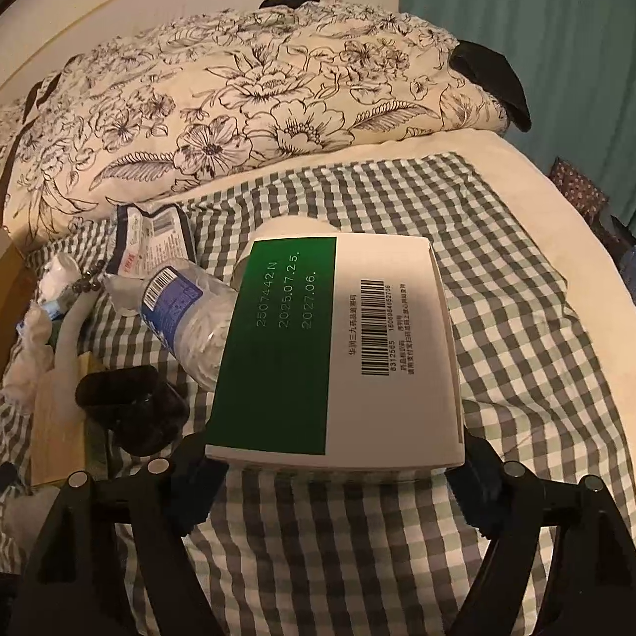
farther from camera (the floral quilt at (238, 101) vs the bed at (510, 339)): the floral quilt
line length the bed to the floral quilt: 405 millimetres
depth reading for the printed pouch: 244 millimetres
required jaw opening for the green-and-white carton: 72 millimetres
